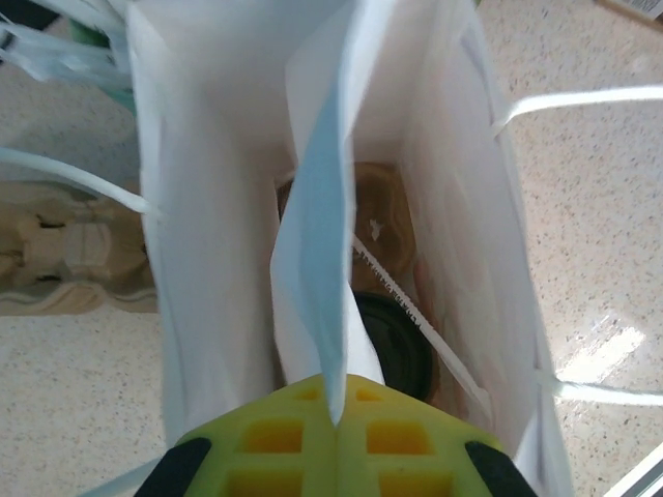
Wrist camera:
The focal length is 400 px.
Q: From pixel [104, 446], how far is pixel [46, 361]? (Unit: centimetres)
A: 10.0
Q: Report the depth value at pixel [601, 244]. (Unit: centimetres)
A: 36.8
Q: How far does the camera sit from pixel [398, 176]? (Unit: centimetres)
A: 34.1
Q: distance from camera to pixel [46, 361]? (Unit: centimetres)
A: 38.7
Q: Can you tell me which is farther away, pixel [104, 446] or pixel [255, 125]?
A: pixel [104, 446]
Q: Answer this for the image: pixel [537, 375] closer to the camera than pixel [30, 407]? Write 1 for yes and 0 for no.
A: 1
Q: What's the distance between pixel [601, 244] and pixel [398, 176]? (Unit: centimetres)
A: 20.3
